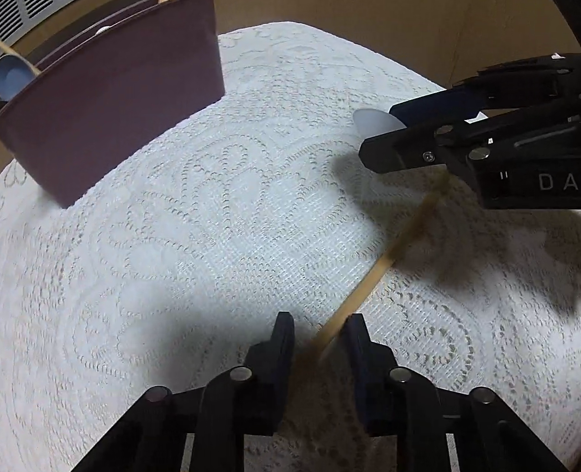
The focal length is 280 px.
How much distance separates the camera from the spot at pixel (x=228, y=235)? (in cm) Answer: Approx. 14.9 centimetres.
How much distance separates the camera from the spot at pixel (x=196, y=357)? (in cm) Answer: Approx. 11.8 centimetres.
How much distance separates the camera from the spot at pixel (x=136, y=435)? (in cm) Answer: Approx. 5.5 centimetres.
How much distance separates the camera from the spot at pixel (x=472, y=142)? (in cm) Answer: Approx. 8.0 centimetres.
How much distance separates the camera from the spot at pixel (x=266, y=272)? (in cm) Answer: Approx. 13.7 centimetres.
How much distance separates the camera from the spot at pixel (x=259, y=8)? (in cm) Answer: Approx. 28.4 centimetres.
